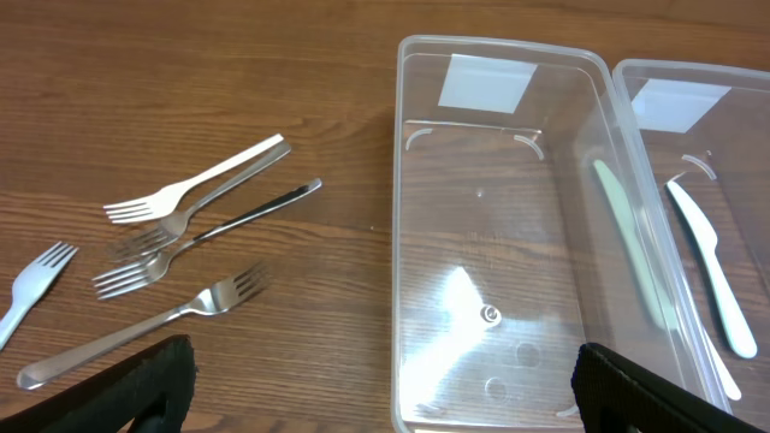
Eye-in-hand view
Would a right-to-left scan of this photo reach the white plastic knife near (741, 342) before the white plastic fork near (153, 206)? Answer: Yes.
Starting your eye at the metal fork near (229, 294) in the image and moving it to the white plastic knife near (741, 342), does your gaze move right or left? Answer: Right.
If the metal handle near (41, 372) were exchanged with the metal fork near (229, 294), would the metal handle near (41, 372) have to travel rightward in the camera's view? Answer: Yes.
